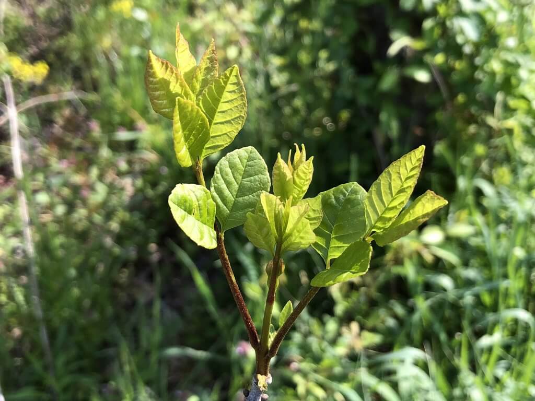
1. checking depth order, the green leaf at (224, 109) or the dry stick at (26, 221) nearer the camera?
The green leaf is in front.
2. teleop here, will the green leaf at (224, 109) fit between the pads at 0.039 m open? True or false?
True.
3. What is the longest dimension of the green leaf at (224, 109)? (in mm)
Estimated 44 mm.
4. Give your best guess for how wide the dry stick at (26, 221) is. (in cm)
That'd be about 0.9 cm.
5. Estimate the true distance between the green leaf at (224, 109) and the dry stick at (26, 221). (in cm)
Best guess: 56.5 cm.
